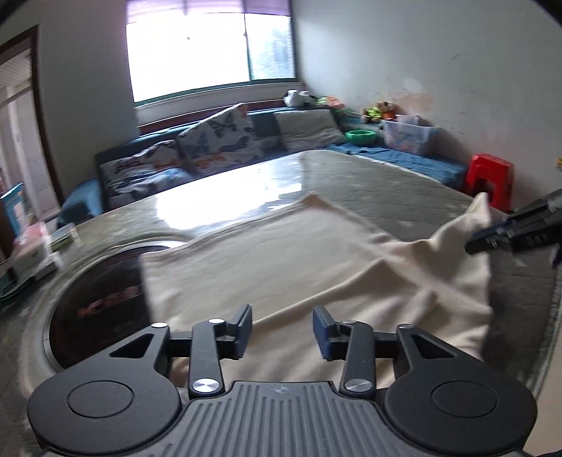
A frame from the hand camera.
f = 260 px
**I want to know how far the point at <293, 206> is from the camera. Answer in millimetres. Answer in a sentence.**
From where the picture was taken, the point at <293, 206> is about 404 millimetres away.

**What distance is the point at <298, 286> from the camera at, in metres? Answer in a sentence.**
The point at <298, 286> sits 0.249 metres from the camera.

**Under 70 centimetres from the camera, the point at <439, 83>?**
no

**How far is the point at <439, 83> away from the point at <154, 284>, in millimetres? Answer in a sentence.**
The direct distance between the point at <439, 83> and the point at <154, 284> works out to 2297 millimetres.

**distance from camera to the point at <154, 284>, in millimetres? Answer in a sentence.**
The point at <154, 284> has a depth from the camera of 265 millimetres.

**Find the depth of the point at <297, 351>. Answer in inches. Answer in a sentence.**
From where the picture was taken, the point at <297, 351> is about 7.2 inches away.

